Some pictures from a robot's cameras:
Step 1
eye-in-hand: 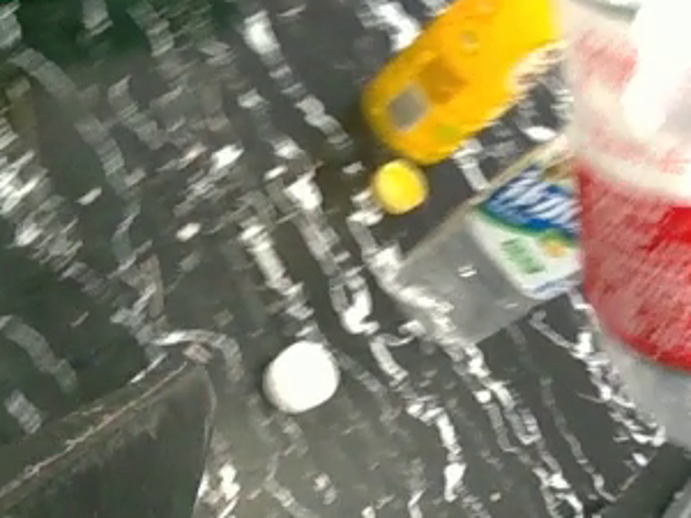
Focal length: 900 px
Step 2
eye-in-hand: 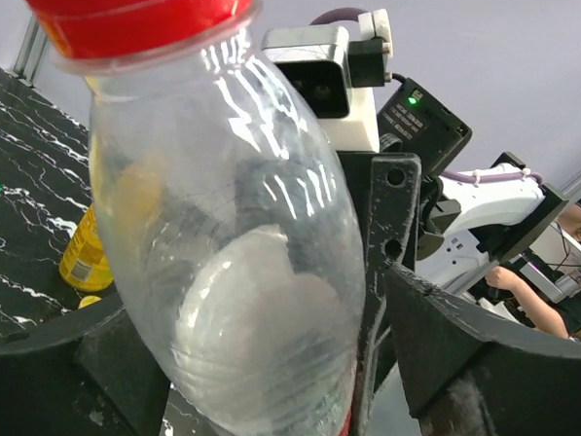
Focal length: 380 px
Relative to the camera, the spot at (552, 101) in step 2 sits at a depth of 75.7 centimetres.
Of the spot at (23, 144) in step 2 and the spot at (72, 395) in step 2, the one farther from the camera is the spot at (23, 144) in step 2.
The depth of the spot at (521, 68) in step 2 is 73.2 centimetres.
